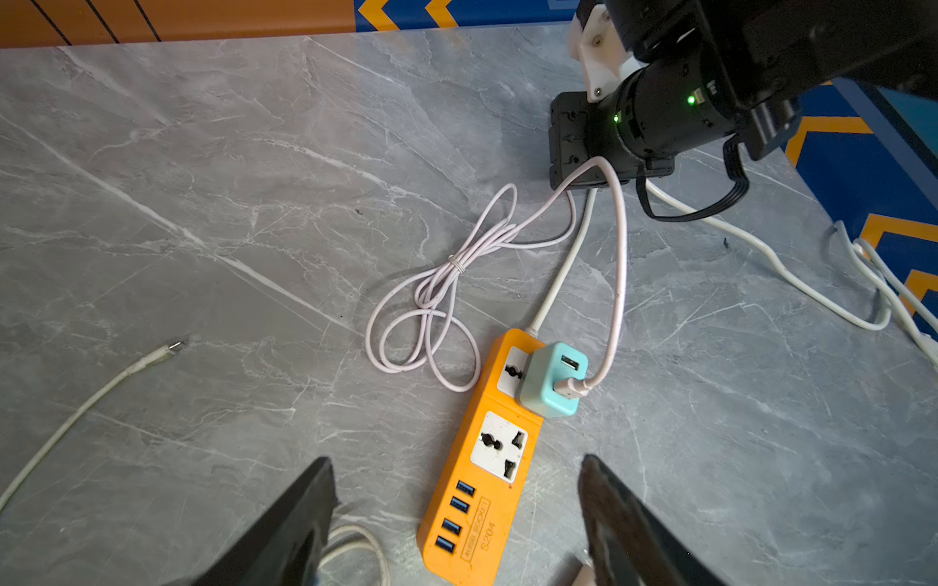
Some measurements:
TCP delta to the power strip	right 0.004 m, down 0.135 m, forward 0.059 m
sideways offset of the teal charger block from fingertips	right 0.064 m
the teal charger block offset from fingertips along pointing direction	0.105 m
